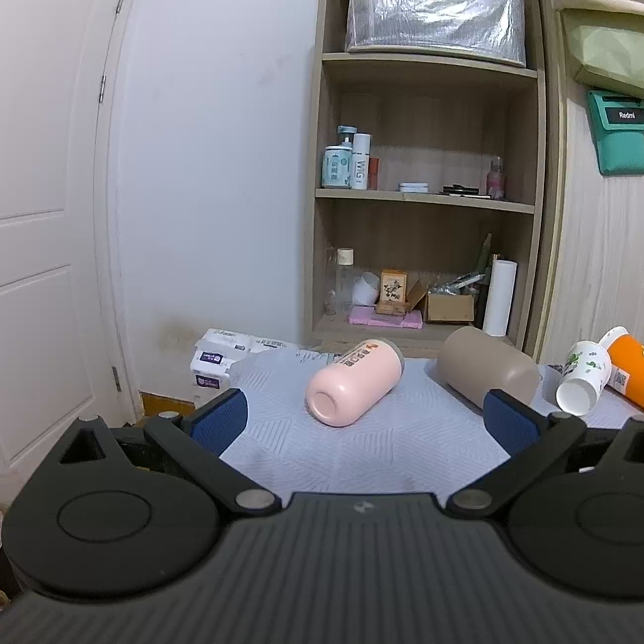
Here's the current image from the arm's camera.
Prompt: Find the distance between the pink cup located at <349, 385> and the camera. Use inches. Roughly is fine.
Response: Maybe 14 inches.

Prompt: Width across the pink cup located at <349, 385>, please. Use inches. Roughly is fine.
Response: 2 inches

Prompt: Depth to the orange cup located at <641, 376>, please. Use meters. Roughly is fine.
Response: 0.37 meters.

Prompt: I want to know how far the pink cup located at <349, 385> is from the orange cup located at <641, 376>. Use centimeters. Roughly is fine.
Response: About 38 centimeters apart.

